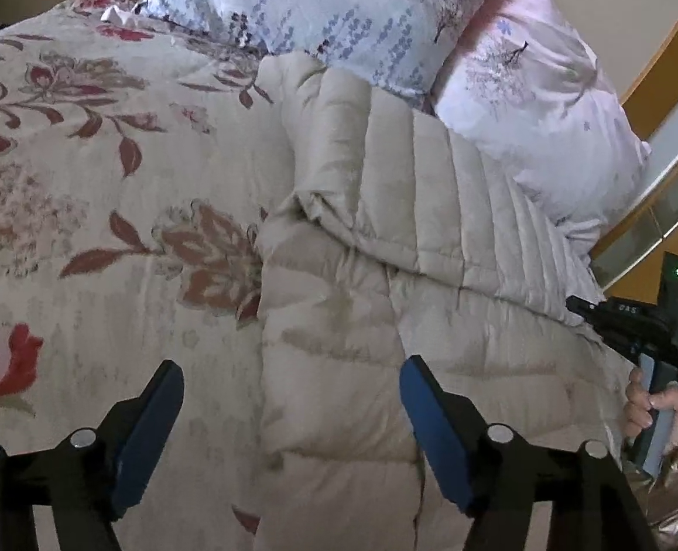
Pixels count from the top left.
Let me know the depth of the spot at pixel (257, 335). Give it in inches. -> It's roughly 6.3 inches from the lens.
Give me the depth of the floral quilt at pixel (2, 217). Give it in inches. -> It's about 4.2 inches away.
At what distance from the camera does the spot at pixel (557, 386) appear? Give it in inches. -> Looks like 9.5 inches.
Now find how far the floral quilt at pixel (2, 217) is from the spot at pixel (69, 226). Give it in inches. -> Somewhere around 1.4 inches.
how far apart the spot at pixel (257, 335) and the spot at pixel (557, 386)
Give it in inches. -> It's about 9.4 inches.
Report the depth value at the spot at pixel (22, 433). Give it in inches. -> Estimated at 3.0 inches.
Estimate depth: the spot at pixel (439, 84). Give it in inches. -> 17.3 inches or so.
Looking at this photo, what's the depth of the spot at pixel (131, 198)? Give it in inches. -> I'd say 6.3 inches.
